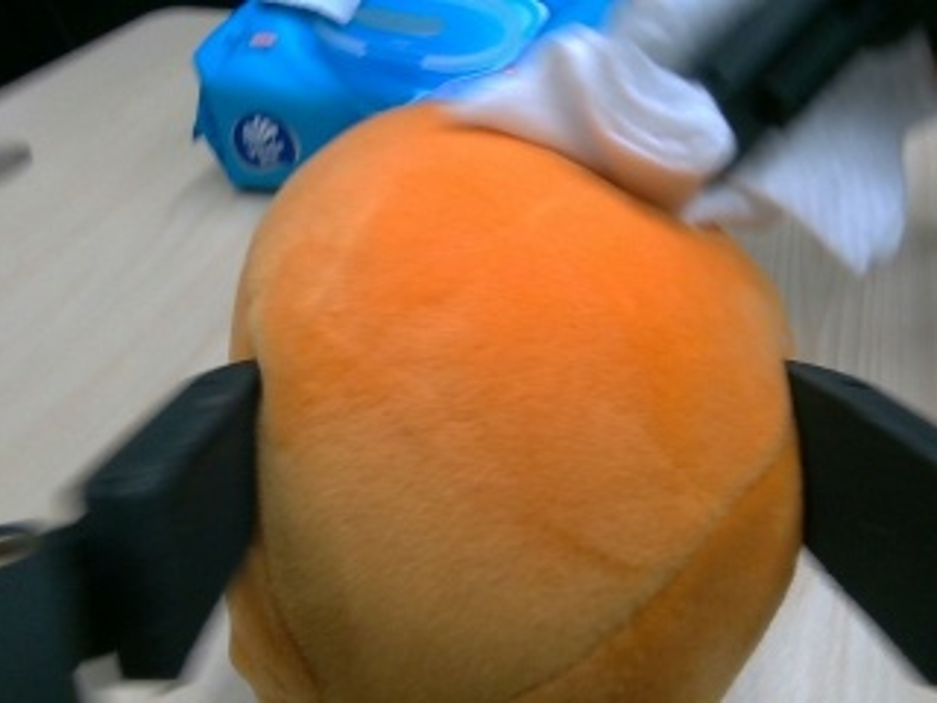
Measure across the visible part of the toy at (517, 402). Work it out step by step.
Physical span: about 6.8 cm
Endpoints: (262, 402), (789, 402)
Span in pixels = 789 - 262 = 527 px
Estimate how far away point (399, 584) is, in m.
0.07
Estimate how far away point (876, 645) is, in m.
0.15
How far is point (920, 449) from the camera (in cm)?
6.5
